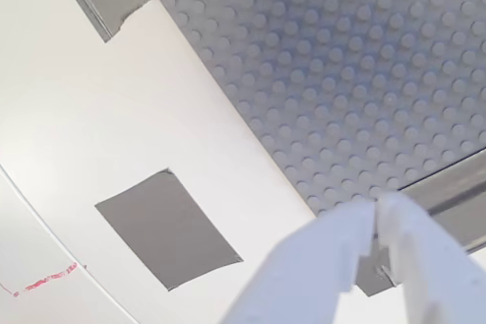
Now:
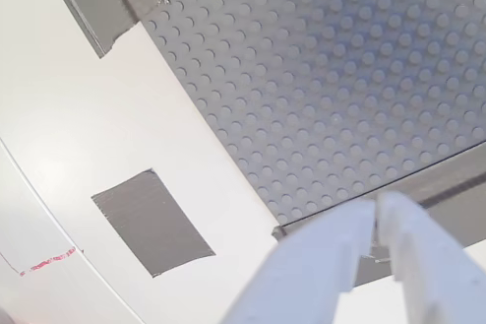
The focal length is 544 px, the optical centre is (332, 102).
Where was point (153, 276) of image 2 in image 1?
[169, 289]
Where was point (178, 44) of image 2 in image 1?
[204, 21]
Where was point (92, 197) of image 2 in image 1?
[97, 205]
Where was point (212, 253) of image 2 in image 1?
[240, 259]
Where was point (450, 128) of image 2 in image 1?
out of view
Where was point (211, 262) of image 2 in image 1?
[237, 269]
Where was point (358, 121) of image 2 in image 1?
[415, 101]
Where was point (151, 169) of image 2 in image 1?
[167, 169]
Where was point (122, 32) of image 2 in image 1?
[133, 10]
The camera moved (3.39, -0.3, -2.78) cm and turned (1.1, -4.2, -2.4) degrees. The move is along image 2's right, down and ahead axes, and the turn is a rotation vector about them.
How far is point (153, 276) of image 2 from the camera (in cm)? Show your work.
In image 1: (169, 289)
Lens distortion: too large to triangulate
Depth by eye ≈ 27.9 cm
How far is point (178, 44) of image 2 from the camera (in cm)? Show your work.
In image 1: (204, 21)
Lens distortion: too large to triangulate
Depth by eye ≈ 21.9 cm
